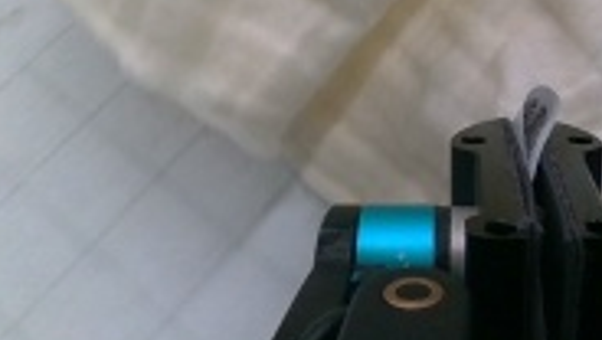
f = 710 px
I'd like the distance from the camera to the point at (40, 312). 6.0 in.
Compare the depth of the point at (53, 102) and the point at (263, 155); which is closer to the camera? The point at (263, 155).
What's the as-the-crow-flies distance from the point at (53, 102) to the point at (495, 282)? 5.0 in.
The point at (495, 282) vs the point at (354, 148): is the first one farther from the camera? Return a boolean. False
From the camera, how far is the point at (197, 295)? 5.7 in.
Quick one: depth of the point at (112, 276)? 5.9 in.
